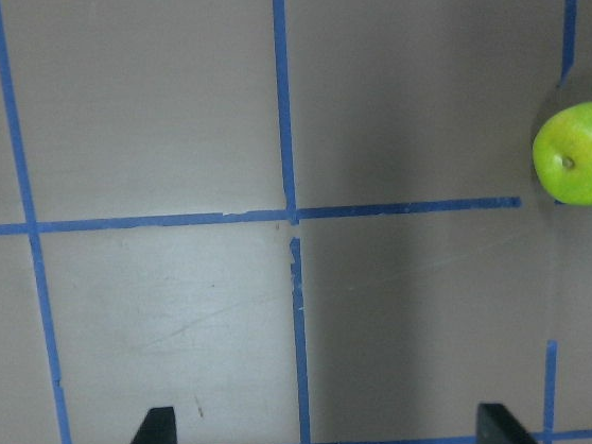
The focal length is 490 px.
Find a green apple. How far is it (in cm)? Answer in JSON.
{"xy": [577, 143], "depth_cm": 38.3}
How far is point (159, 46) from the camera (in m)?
0.42
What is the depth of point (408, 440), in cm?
49.2
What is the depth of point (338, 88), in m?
0.43
